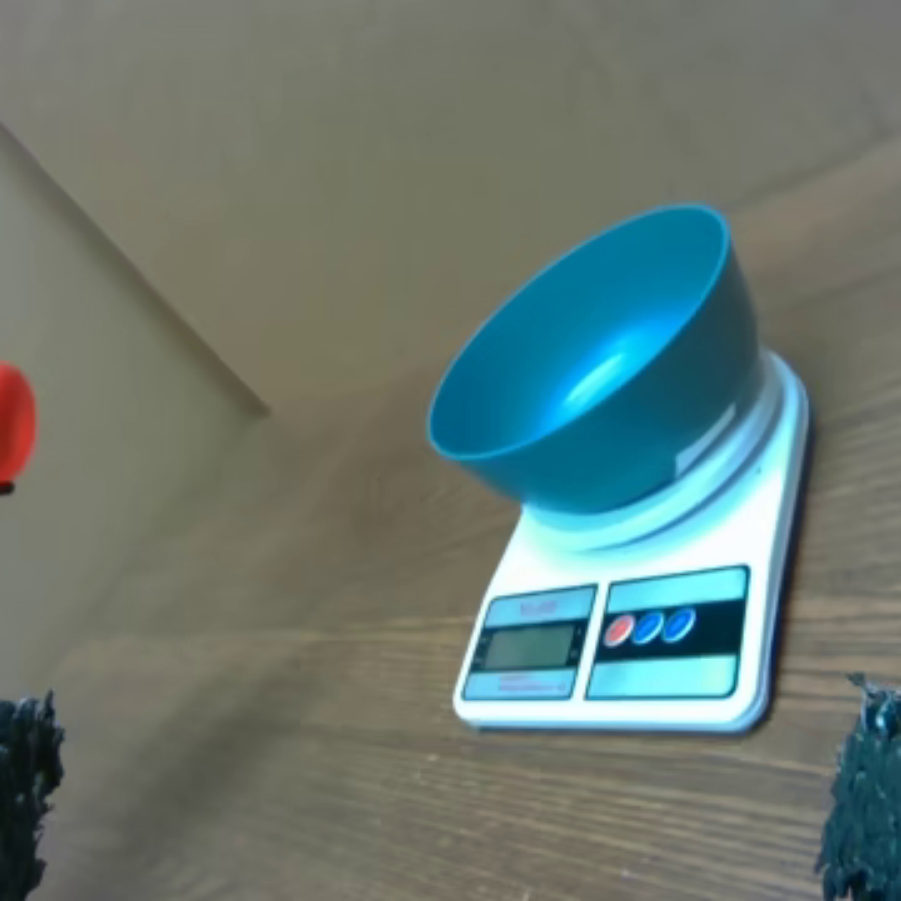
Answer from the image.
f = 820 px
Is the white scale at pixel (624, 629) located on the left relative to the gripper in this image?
no
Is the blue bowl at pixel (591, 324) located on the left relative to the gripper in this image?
no
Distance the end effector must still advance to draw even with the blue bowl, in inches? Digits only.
14.4
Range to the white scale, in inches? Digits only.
13.3
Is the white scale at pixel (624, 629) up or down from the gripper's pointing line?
down
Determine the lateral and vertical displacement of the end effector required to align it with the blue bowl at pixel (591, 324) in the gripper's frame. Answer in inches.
right 2.9, down 2.1
